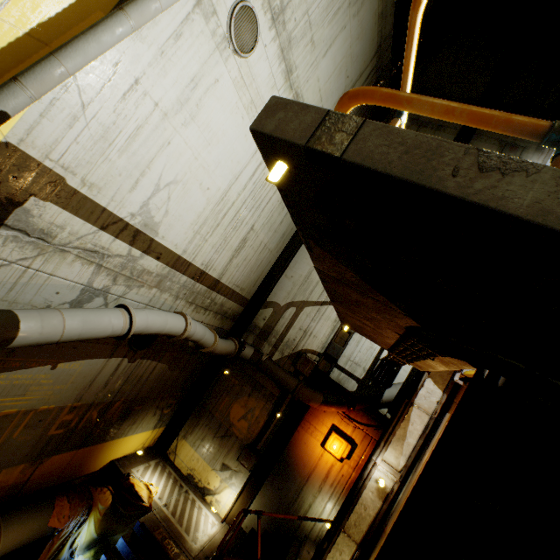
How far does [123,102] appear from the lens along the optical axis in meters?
4.28

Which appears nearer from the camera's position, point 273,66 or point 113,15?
point 113,15

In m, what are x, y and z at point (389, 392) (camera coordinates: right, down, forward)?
(3.22, 3.30, 8.21)

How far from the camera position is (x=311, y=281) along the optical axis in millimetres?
10508

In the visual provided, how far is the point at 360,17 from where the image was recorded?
7977 millimetres

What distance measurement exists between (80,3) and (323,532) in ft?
40.0

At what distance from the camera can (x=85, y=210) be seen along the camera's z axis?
14.9 ft

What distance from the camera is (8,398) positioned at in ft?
16.4

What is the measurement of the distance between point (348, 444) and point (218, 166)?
8.53 m

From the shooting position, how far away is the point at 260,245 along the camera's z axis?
9.48 metres

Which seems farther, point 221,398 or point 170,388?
point 221,398

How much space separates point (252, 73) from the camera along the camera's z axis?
5930 millimetres

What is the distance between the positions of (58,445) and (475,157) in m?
9.04

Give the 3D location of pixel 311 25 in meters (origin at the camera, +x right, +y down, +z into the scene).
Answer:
(0.76, -6.04, 6.65)

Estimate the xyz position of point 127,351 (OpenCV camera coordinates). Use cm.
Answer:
(-371, 174, 681)

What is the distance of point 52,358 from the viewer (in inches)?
209

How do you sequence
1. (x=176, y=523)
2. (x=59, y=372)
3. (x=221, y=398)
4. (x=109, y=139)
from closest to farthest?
1. (x=109, y=139)
2. (x=59, y=372)
3. (x=176, y=523)
4. (x=221, y=398)

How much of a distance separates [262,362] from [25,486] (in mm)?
6222

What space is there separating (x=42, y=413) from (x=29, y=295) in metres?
2.89

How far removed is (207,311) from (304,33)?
25.3 ft

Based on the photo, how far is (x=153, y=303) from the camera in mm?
6758

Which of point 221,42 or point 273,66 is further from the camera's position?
point 273,66

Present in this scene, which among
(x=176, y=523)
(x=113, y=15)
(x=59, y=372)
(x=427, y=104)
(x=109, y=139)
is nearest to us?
(x=427, y=104)
